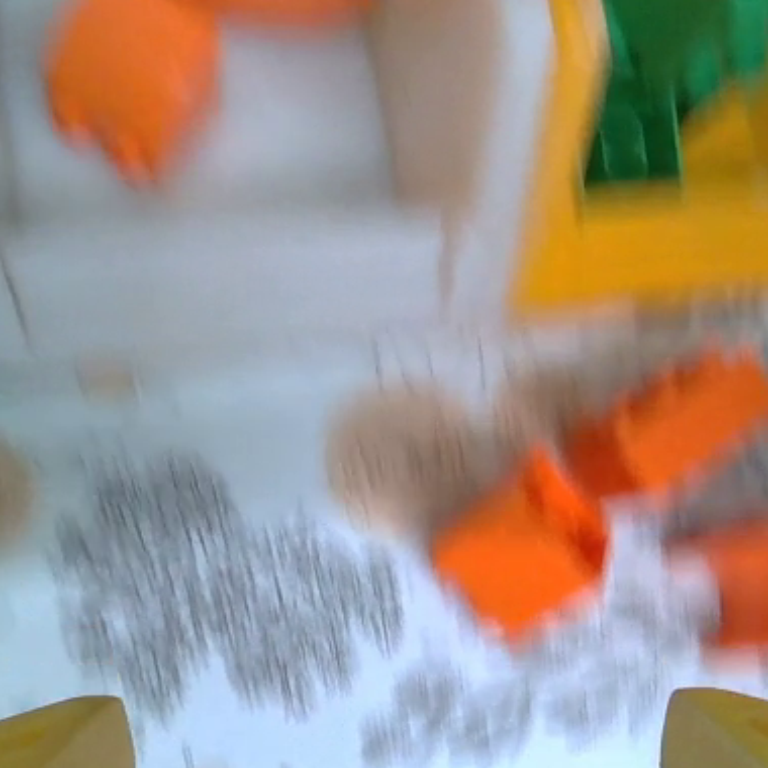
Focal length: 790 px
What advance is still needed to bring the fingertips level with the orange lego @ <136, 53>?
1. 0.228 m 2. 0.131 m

2

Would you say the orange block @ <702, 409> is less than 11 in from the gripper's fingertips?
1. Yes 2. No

1

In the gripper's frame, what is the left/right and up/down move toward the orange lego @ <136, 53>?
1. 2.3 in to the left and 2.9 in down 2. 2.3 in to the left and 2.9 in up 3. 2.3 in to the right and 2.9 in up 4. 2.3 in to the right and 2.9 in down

2

